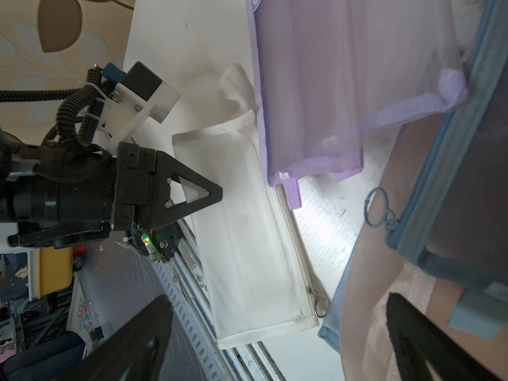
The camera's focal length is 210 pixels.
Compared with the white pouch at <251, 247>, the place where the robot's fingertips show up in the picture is lower.
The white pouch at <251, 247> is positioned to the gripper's left.
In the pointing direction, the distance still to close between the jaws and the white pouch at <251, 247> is 11.7 cm.
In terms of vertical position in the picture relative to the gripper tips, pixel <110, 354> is further down.
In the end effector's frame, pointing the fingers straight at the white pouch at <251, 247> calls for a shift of 2.6 cm to the left and 7.0 cm down.
